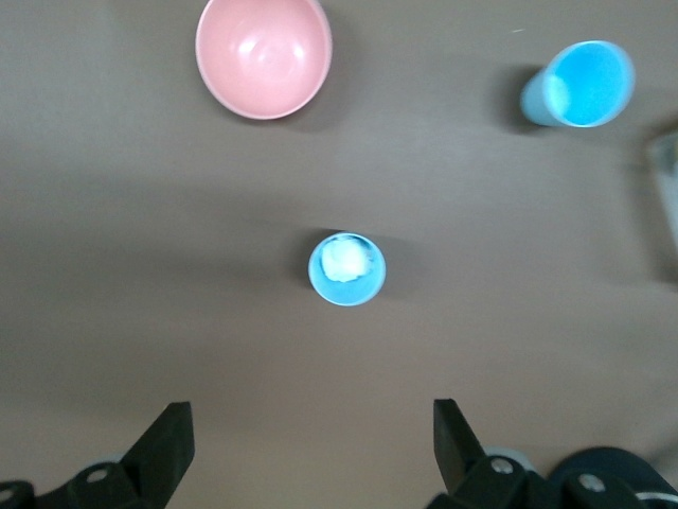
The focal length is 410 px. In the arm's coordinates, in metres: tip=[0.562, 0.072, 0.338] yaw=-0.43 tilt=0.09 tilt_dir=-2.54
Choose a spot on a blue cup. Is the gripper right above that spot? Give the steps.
Blue cup: at (583, 89)
Spot straight below the gripper: (342, 253)
Offset right in the image ~ 0.257 m
Offset up in the image ~ 0.175 m
Image right, in the arm's axes = (cos(yaw), sin(yaw)) = (cos(-0.43), sin(-0.43)) = (0.909, -0.417)
Image up, in the arm's axes = (-sin(yaw), cos(yaw)) = (0.417, 0.909)
Move = offset right * image right + offset up * image up = 0.257 * (0.909, -0.417) + 0.175 * (0.417, 0.909) = (0.307, 0.052) m
Goal = tip + move = (0.562, 0.072) + (0.307, 0.052) = (0.869, 0.124) m
Distance to move = sqrt(0.307**2 + 0.052**2) = 0.311 m
Lined up (within 0.02 m)? 0.311 >= 0.02, so no
